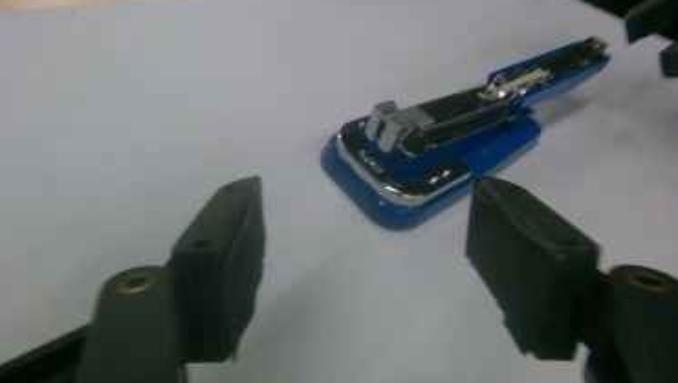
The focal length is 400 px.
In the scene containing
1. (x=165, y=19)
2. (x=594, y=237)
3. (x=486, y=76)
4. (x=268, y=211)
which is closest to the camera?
(x=268, y=211)

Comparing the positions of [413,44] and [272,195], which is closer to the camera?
[272,195]

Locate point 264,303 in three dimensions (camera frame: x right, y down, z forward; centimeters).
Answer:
(-2.6, 3.8, 13.6)

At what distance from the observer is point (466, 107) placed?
0.633 feet

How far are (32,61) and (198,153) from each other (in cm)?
10.5

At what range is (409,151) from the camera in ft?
0.548

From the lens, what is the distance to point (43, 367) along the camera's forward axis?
60 millimetres

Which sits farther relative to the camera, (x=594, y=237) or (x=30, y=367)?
(x=594, y=237)

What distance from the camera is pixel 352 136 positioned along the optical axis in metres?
0.181

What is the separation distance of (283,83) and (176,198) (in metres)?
0.100

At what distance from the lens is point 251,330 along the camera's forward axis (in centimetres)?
12.9

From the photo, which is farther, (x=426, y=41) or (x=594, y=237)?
(x=426, y=41)

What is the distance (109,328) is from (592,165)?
259 mm

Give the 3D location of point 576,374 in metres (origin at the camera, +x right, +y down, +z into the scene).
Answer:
(0.082, 0.064, 0.141)

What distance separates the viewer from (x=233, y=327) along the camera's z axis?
0.074 meters

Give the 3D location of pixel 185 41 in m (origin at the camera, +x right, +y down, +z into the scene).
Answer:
(-0.092, -0.091, 0.234)

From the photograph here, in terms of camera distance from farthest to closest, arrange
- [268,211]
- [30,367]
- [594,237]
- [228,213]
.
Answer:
[594,237], [268,211], [228,213], [30,367]

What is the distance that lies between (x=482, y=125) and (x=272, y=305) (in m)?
0.134

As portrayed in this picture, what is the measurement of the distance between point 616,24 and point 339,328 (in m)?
0.481

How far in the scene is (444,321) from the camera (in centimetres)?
14.7

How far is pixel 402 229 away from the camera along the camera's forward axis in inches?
6.73

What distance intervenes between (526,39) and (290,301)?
32.7 cm

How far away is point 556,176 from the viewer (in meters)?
0.222
